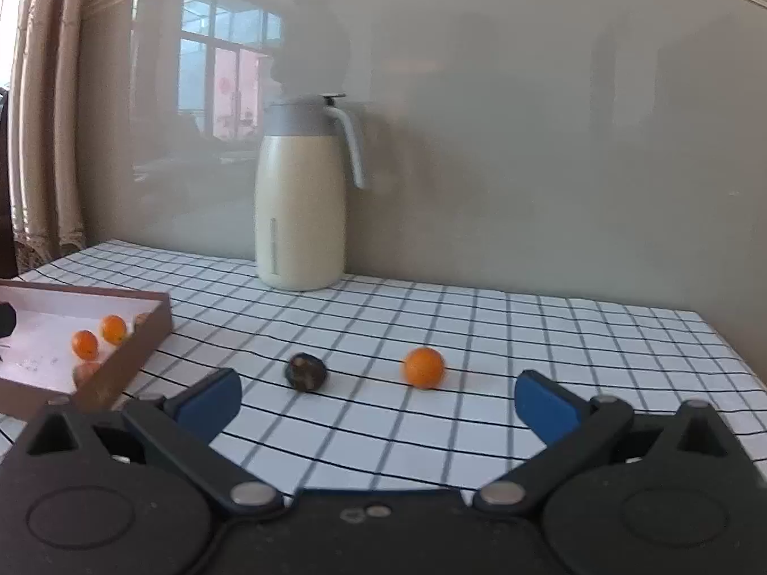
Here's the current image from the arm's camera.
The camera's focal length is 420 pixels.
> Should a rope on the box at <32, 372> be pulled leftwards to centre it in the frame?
No.
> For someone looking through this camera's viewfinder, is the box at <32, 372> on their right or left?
Left.
